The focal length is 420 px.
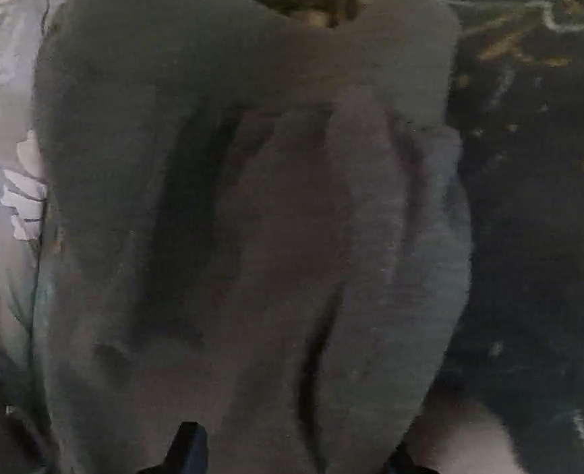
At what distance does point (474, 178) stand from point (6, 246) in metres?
0.447

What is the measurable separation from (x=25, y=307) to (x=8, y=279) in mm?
38

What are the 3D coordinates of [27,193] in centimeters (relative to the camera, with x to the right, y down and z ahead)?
(-26.2, -5.7, 35.5)

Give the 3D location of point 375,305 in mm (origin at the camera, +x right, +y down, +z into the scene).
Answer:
(21, 17, 102)

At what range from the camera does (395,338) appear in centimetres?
10.0

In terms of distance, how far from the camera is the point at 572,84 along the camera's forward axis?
99 millimetres

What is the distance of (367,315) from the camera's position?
0.103 m

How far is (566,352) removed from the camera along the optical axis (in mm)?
97

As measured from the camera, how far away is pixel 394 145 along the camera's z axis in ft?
0.360

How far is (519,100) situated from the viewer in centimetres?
11.0

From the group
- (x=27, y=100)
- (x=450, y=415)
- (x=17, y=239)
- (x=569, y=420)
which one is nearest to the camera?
(x=569, y=420)

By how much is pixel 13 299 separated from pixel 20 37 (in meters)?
0.289

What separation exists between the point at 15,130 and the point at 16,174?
45 mm

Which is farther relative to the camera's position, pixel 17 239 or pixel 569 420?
pixel 17 239

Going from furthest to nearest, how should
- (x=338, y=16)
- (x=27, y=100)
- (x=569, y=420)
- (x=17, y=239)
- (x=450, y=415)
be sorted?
(x=17, y=239), (x=27, y=100), (x=338, y=16), (x=450, y=415), (x=569, y=420)

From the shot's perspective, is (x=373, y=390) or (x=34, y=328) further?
(x=34, y=328)

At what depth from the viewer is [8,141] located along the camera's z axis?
346 millimetres

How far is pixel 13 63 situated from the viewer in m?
0.334

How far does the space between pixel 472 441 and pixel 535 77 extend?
0.386 feet

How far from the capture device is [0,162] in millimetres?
358

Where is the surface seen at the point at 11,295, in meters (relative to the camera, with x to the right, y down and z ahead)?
(-0.311, 0.049, 0.381)

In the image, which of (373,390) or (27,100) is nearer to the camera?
(373,390)

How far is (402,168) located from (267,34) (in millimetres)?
87
